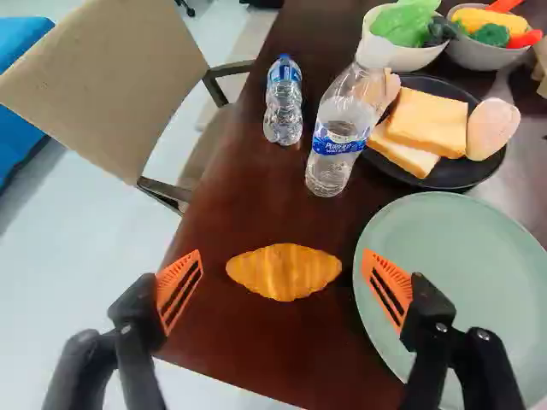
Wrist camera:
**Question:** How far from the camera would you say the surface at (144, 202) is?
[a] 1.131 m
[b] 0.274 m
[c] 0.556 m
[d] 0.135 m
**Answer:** a

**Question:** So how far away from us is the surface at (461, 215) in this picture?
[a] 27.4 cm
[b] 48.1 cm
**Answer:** a

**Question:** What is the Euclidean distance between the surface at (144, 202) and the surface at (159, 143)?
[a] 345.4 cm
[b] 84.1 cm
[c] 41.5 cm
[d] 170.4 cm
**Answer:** c

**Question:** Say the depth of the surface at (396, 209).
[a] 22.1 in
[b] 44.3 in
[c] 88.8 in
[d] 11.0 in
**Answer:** d

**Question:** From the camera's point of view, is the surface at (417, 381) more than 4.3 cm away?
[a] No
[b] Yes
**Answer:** b

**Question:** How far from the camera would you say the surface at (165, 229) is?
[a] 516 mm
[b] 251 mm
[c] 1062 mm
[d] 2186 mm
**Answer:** c

